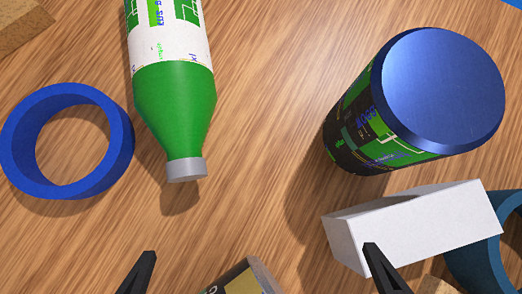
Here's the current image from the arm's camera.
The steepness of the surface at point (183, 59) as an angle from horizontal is 27 degrees.
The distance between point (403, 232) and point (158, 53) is 0.201 meters.
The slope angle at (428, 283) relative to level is 90 degrees.
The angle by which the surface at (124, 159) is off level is 90 degrees.
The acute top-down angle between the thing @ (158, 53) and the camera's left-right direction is 79 degrees.
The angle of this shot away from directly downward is 13 degrees.
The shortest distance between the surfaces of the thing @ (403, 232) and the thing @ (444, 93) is 0.020 meters.
